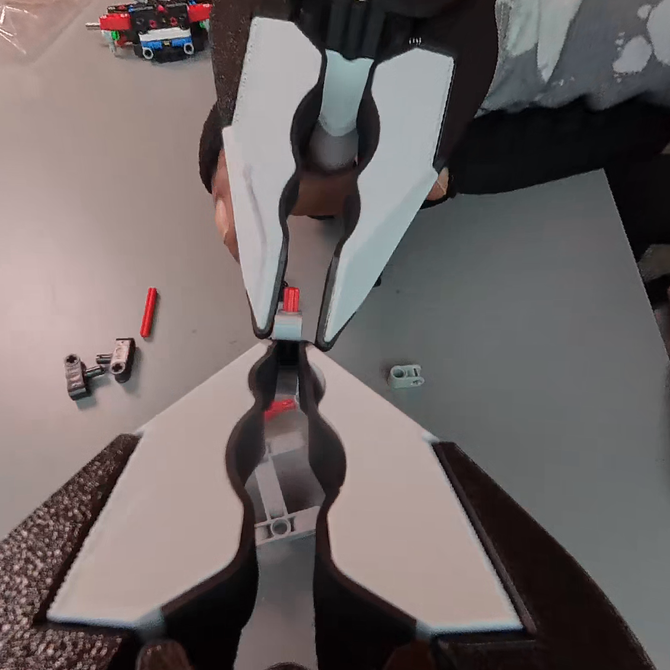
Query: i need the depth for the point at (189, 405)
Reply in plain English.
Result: The point at (189, 405) lies at roughly 10 centimetres from the camera.
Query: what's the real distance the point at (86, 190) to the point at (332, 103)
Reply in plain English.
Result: Between the point at (86, 190) and the point at (332, 103), the distance is 19 centimetres.
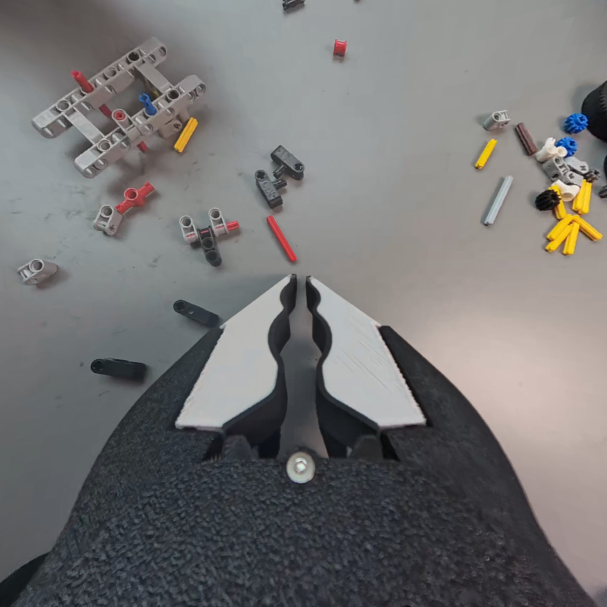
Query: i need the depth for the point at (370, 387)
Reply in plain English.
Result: The point at (370, 387) lies at roughly 7 centimetres from the camera.
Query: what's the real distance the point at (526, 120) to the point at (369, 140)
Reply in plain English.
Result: Between the point at (526, 120) and the point at (369, 140), the distance is 12 centimetres.
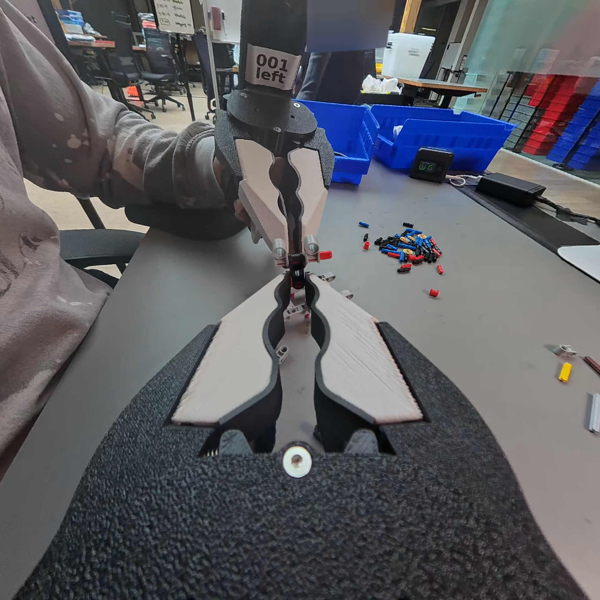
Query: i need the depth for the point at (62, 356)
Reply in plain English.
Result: The point at (62, 356) lies at roughly 19 centimetres from the camera.
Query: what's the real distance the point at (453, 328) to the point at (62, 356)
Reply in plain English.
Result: Between the point at (453, 328) and the point at (62, 356), the distance is 34 centimetres.
